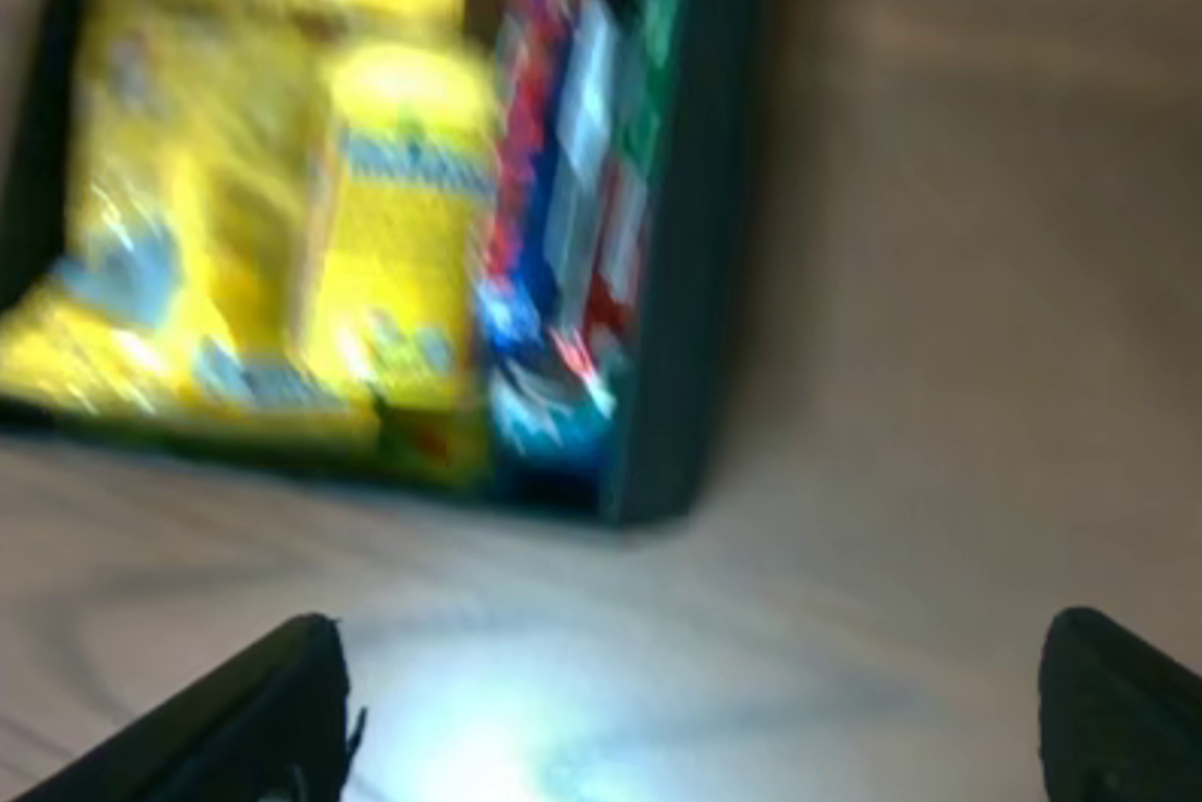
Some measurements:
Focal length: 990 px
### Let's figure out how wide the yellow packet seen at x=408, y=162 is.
My estimate is 4.3 cm.

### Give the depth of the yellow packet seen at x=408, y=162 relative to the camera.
Roughly 24.9 cm from the viewpoint.

